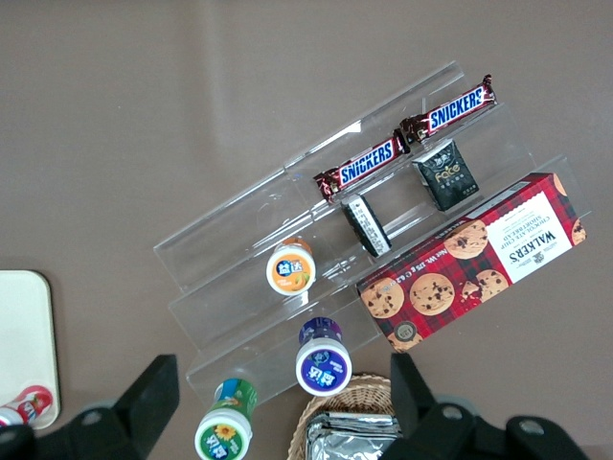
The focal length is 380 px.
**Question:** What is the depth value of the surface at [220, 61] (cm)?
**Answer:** 54.5

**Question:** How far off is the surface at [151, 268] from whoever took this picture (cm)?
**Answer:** 57.5

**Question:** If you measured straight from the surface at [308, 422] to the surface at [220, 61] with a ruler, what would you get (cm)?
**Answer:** 54.2

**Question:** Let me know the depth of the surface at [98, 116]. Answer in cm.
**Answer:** 54.8

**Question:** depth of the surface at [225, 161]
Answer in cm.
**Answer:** 55.9

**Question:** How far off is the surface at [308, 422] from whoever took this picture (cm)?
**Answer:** 56.9

